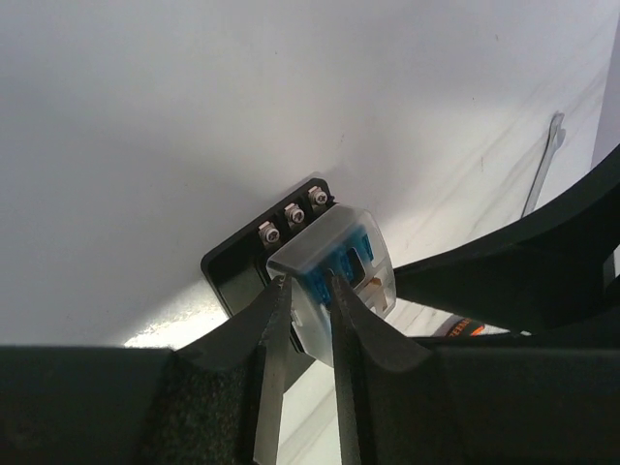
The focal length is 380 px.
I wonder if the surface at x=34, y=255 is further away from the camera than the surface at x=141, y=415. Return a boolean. True
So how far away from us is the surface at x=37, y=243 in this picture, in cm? Its depth is about 10.6 cm.
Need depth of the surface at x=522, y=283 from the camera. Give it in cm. Looks like 15.4 cm.
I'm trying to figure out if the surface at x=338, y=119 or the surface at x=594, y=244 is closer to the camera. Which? the surface at x=594, y=244
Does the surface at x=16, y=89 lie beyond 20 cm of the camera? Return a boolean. False
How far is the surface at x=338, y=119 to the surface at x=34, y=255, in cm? That's roughly 13.0 cm.
